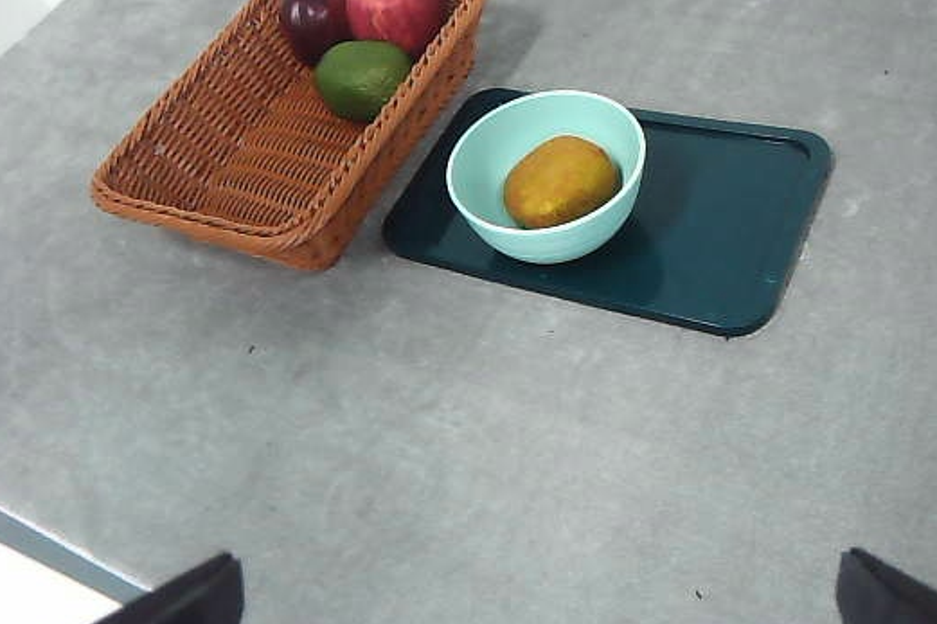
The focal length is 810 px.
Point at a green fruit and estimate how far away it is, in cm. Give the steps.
Location: (365, 78)
Edges: (331, 110), (384, 42)
Apparent size = sqrt((384 - 331)**2 + (110 - 42)**2) = 86 px
Real size ~ 6.1 cm
Depth = focal length * real size / apparent size = 810 * 6.1 / 86 = 57.5 cm
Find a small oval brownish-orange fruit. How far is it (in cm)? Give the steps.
Location: (562, 180)
Edges: (512, 216), (603, 151)
Apparent size = sqrt((603 - 512)**2 + (216 - 151)**2) = 112 px
Real size ~ 6.8 cm
Depth = focal length * real size / apparent size = 810 * 6.8 / 112 = 49.2 cm
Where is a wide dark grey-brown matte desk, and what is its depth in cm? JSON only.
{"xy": [544, 477], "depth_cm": 43.6}
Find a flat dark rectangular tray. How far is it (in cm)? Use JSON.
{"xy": [725, 225], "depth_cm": 50.0}
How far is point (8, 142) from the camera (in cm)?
70.8
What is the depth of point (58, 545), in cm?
47.4
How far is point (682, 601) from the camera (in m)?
0.39
